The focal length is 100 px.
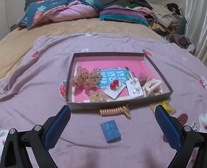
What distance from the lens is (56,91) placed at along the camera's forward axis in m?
0.284

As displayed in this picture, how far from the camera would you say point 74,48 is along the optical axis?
45.5 cm

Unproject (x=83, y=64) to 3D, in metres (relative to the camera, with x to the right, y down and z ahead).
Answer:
(-0.076, -0.072, 0.385)

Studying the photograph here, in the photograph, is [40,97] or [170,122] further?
[40,97]

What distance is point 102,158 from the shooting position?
0.172 metres

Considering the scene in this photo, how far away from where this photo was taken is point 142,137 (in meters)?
0.204

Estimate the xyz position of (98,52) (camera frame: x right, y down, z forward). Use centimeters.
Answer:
(-2.1, -12.2, 39.0)

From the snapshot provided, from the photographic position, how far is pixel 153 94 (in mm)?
299

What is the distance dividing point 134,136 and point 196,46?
5.930ft

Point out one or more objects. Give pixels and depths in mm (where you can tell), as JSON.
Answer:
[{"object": "coiled hair tie", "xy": [113, 111]}, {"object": "blue box", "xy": [110, 130], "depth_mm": 197}, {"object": "tray", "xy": [157, 71], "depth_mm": 341}]

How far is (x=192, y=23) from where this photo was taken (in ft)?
3.478

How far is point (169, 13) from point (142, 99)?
1.945 metres

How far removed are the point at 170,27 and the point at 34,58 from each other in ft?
6.514

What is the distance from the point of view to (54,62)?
1.197 ft

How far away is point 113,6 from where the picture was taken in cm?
108.1

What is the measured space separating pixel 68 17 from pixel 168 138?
129.4 cm

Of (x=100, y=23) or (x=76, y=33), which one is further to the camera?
(x=100, y=23)

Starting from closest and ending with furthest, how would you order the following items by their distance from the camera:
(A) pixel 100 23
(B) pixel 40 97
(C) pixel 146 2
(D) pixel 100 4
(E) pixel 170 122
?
(E) pixel 170 122
(B) pixel 40 97
(A) pixel 100 23
(D) pixel 100 4
(C) pixel 146 2
